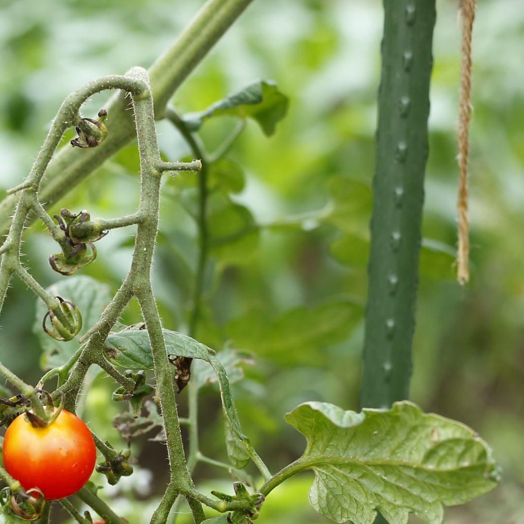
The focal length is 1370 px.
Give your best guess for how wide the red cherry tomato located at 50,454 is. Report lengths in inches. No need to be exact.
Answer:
1
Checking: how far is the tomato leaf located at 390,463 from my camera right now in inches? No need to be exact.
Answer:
15
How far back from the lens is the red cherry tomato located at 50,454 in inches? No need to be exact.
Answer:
15
